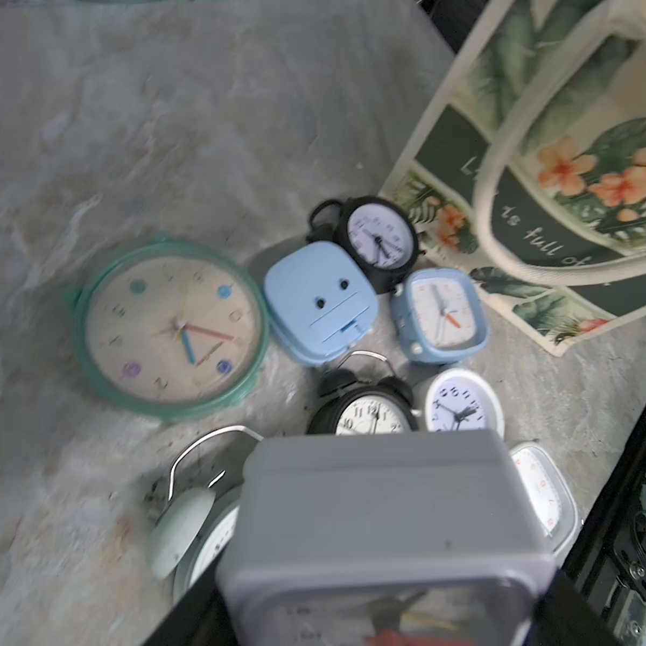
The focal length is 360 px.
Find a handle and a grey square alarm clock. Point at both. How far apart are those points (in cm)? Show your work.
Handle: pixel (230, 429), depth ≈ 28.2 cm
Grey square alarm clock: pixel (388, 541), depth ≈ 6.6 cm
Difference in the image plane ≈ 12.2 cm
Depth difference = 28.2 − 6.6 = 21.6 cm
Distance = √(difference in the image plane² + depth difference²) = √(12.2² + 21.6²) = 24.8 cm
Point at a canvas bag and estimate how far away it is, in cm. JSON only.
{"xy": [593, 106], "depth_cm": 23.7}
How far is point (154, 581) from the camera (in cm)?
23.6
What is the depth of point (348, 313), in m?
0.317
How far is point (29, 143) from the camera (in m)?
0.296
